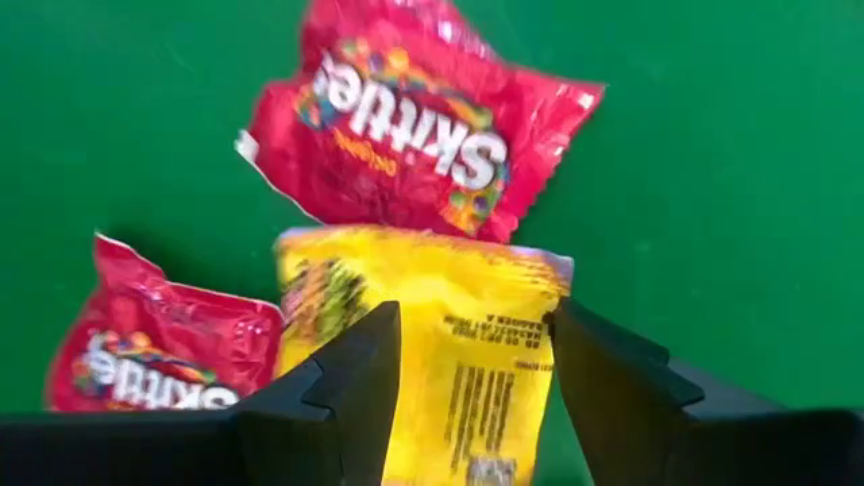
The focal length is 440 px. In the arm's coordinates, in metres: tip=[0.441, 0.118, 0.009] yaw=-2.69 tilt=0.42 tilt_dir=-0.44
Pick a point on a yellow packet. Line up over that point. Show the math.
Yellow packet: pixel (432, 365)
Spot straight below the gripper: (481, 317)
Gap right in the image ≈ -0.013 m
Gap up in the image ≈ -0.013 m
Image right, in the arm's axes = (cos(yaw), sin(yaw)) = (cos(-2.69), sin(-2.69)) = (-0.900, -0.436)
Image up, in the arm's axes = (-sin(yaw), cos(yaw)) = (0.436, -0.900)
Move = gap right * image right + gap up * image up = -0.013 * (-0.900, -0.436) + (-0.013) * (0.436, -0.900) = (0.006, 0.017) m
Goal = tip + move = (0.441, 0.118) + (0.006, 0.017) = (0.447, 0.135) m
Length of the move = sqrt(0.006^2 + 0.017^2) = 0.018 m
Lined up before the move (within 0.02 m)? 0.018 < 0.02, so yes
